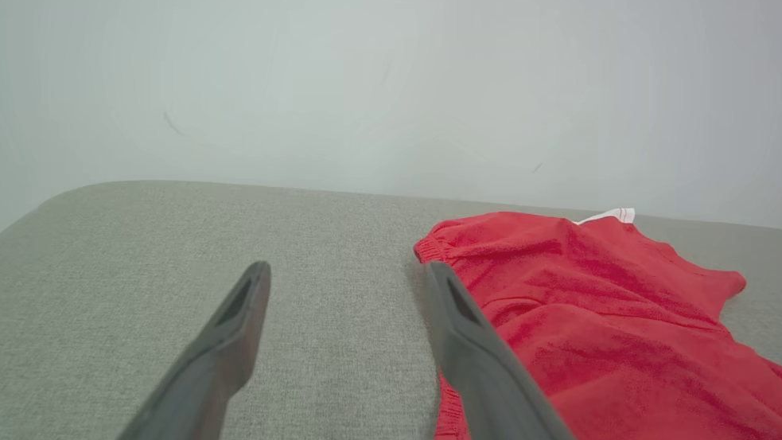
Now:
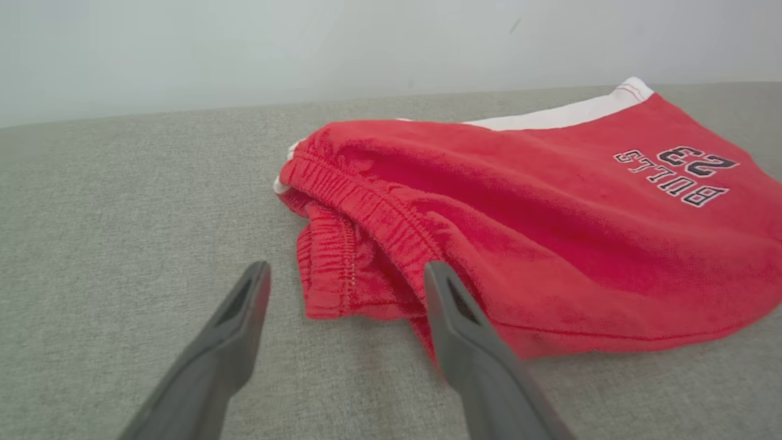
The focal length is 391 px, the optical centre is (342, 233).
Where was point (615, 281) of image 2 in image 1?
[582, 291]
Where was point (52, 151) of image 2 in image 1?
[229, 193]
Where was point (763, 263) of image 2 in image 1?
[685, 300]
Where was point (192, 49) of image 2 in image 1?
[307, 155]
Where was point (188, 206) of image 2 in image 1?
[320, 229]
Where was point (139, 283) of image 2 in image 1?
[295, 258]
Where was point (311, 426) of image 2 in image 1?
[397, 330]
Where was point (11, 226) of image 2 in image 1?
[213, 223]
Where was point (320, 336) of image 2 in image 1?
[401, 295]
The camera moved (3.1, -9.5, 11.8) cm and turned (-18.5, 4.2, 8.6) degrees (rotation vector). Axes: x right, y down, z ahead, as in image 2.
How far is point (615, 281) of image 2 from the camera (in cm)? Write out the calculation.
In image 1: (582, 291)
Lens distortion: small
With the camera's turn undone = (582, 291) rotated by (18.5, -4.2, -8.6) degrees = (545, 130)
Disparity in y = 130 - 281 = -151 px
Pixels from centre = 130 - 233 = -103 px
Depth = (focal length * move down - pixels from centre * move ahead) / disparity = (391 * (-9.5) - (-103) * 11.8) / (-151) = (-3714.5 - (-1215.4)) / (-151) = -2499.1 / (-151) = 16.6 cm
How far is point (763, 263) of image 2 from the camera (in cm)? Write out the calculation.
In image 1: (685, 300)
Lens distortion: too large to triangulate
Depth by eye: about 17.6 cm
